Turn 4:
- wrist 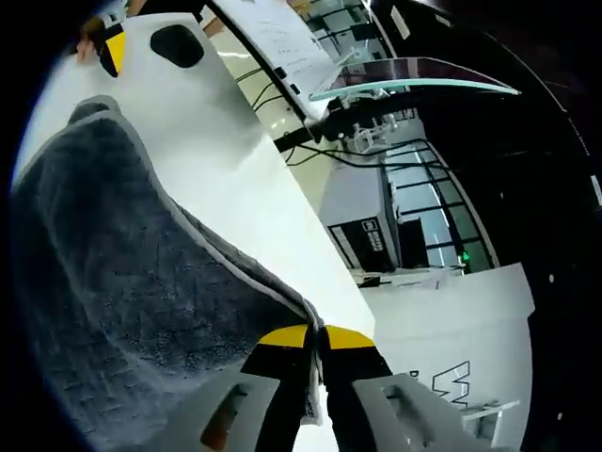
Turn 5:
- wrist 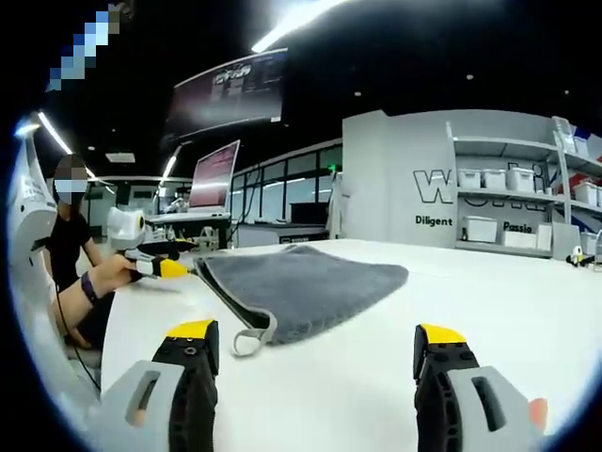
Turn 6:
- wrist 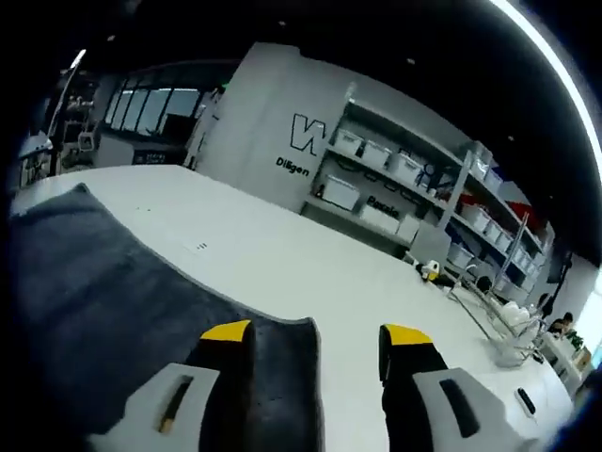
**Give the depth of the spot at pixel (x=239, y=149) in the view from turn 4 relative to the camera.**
I'd say 0.26 m.

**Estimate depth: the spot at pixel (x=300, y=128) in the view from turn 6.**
Somewhere near 2.34 m.

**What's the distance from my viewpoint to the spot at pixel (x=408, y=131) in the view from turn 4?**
About 4.87 m from the camera.

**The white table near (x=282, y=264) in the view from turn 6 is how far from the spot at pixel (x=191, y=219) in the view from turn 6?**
That's roughly 0.26 m.

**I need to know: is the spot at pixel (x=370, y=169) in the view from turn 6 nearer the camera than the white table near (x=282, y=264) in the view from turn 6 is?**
no

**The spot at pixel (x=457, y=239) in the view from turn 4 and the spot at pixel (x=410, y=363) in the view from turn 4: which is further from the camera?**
It's the spot at pixel (x=457, y=239) in the view from turn 4.

